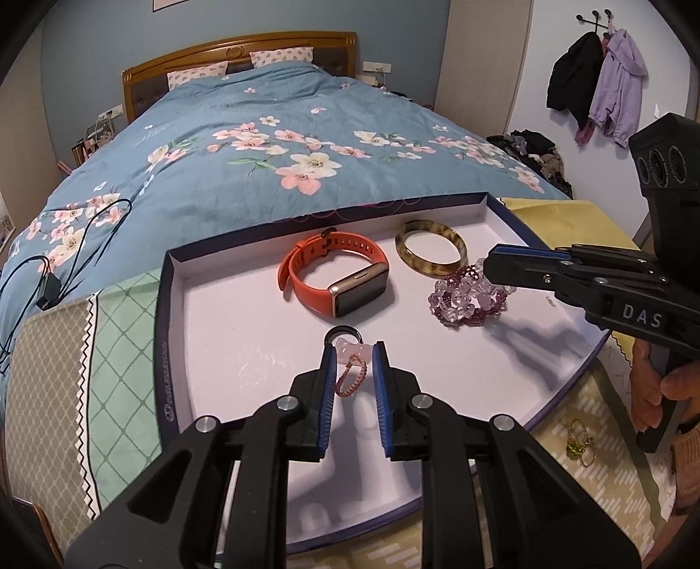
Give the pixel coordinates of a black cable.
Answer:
(48, 280)

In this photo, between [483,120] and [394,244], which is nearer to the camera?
[394,244]

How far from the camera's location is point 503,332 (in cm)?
17.1

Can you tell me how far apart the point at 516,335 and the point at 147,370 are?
0.841 feet

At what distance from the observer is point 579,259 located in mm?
124

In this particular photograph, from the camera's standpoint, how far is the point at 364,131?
2.435 ft

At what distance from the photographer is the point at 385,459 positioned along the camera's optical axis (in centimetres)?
11.5

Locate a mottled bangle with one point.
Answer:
(431, 254)

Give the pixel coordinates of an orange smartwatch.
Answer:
(337, 275)

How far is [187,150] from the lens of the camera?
0.453 metres

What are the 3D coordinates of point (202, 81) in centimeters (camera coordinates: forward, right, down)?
(116.1, -97.0, -129.2)

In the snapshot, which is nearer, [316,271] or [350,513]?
[350,513]

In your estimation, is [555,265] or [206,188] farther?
[206,188]

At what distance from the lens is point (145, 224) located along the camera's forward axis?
307 mm

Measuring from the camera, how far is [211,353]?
14.4cm

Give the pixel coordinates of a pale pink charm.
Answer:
[353, 350]

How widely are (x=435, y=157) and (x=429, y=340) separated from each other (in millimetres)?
582

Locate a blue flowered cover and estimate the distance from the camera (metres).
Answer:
[271, 131], 0.601 metres

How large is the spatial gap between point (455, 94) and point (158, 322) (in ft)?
8.653

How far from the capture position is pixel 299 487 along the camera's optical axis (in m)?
0.101

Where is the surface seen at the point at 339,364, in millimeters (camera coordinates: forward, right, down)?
(135, -7, 43)

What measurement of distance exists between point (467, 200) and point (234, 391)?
259 millimetres
